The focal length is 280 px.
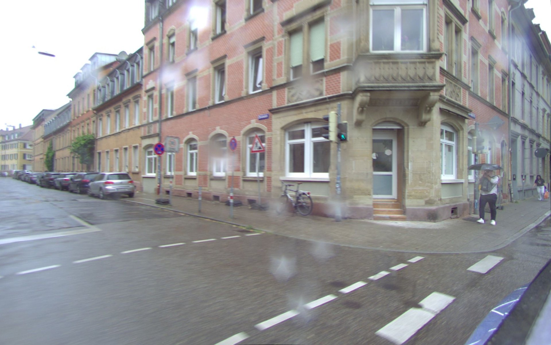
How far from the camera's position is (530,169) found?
19691 millimetres

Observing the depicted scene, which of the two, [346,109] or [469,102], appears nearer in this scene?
[346,109]

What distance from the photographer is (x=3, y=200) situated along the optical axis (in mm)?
14437

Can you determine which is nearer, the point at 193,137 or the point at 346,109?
the point at 346,109

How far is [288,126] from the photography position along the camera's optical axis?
10.9 m

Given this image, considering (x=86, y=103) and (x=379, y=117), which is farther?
(x=86, y=103)

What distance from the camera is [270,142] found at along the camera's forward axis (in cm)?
1151

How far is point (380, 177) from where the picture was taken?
9.55 m

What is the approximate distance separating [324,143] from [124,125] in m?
18.9

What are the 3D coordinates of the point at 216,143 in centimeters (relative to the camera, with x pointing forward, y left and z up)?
(1486, 287, 131)

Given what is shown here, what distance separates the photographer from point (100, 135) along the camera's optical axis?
93.3ft

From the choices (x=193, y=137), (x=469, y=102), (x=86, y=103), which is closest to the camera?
(x=469, y=102)

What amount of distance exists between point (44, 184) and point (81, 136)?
5.92 metres

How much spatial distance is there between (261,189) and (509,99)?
590 inches

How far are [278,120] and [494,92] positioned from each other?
11.4m

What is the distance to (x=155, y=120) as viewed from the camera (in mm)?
18606

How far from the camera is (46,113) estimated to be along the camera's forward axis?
187ft

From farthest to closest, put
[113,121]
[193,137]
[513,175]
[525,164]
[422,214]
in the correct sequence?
[113,121] → [525,164] → [513,175] → [193,137] → [422,214]

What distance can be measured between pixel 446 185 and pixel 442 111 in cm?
234

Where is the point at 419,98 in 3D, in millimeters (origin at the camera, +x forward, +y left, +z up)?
(8652, -4489, 2060)

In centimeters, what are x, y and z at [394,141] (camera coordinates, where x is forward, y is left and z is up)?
(947, -408, 89)

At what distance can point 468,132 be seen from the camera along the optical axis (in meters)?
10.8

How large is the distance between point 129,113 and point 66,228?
56.4 feet
